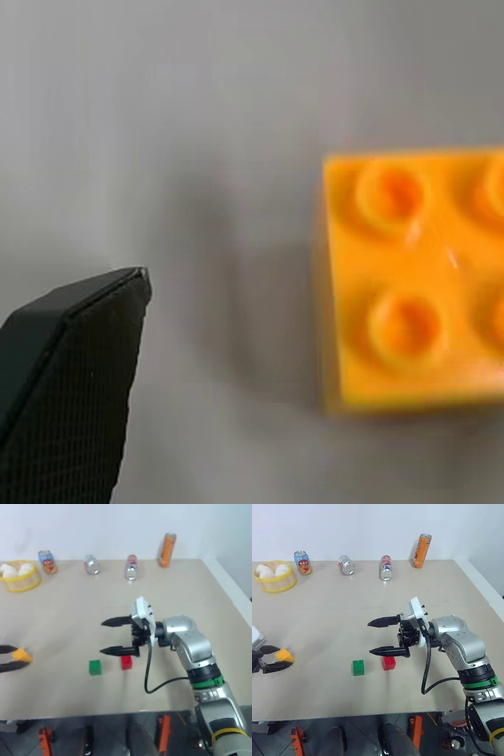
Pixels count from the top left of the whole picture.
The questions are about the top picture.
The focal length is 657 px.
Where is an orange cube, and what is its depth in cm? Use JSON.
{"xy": [451, 276], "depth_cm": 9.0}
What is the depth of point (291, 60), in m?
0.12
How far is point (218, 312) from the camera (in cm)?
11.1
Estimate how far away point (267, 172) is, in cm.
12.0
